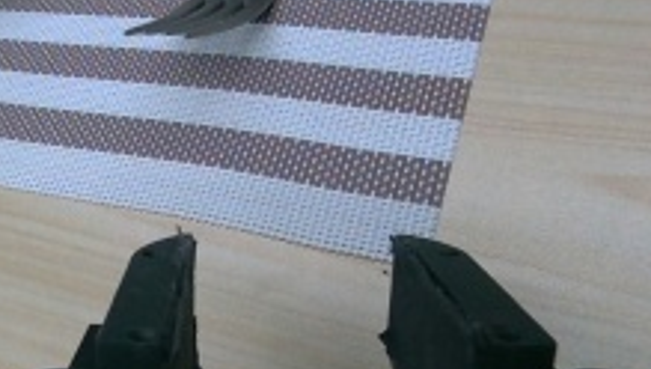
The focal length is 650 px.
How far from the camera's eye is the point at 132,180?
0.16 meters

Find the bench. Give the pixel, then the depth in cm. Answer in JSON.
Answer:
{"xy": [649, 111], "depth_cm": 15.0}

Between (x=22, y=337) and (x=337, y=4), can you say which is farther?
(x=337, y=4)

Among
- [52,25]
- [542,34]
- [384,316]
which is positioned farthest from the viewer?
[52,25]

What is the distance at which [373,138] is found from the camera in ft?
0.51

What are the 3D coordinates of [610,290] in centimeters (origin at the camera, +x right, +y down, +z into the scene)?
(5.4, 2.1, 13.1)

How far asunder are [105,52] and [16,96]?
0.095 feet

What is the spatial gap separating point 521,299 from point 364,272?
1.24 inches

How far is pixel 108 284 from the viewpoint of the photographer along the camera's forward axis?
0.15 metres

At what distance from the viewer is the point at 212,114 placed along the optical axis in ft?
0.54

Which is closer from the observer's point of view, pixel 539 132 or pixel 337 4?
pixel 539 132

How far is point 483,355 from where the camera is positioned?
70mm

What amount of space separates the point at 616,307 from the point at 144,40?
13.5 cm

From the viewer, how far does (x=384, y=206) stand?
14.6 cm

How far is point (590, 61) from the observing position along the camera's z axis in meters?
0.16

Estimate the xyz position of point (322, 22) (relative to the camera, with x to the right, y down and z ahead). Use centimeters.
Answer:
(-0.2, -4.2, 17.5)

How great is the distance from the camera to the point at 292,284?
140 mm

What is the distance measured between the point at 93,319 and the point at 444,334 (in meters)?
0.09
